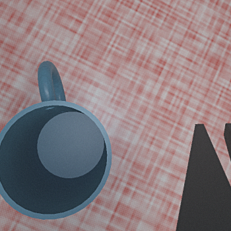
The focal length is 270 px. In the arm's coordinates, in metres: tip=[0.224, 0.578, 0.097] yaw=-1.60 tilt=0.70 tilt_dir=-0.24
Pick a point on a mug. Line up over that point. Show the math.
Mug: pixel (51, 154)
Spot straight below the gripper: (146, 125)
Offset right in the image ≈ -0.095 m
Offset up in the image ≈ -0.026 m
Image right, in the arm's axes = (cos(yaw), sin(yaw)) = (cos(-1.60), sin(-1.60)) = (-0.029, -1.000)
Image up, in the arm's axes = (-sin(yaw), cos(yaw)) = (1.000, -0.029)
Move = offset right · image right + offset up · image up = -0.095 · (-0.029, -1.000) + (-0.026) · (1.000, -0.029) = (-0.023, 0.096) m
New position = tip + move = (0.224, 0.578) + (-0.023, 0.096) = (0.201, 0.674) m
Length of the move = √((-0.023)² + 0.096²) = 0.099 m
Lined up to begin with (within 0.02 m)? 0.099 ≥ 0.02, so no
